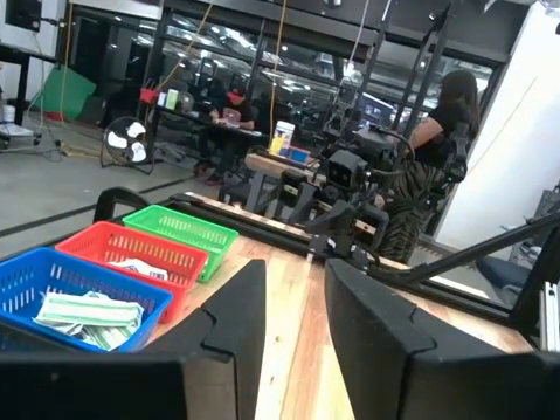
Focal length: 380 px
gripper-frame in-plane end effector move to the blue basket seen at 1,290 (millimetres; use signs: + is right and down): [-252, 130]
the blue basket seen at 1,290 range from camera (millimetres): 346
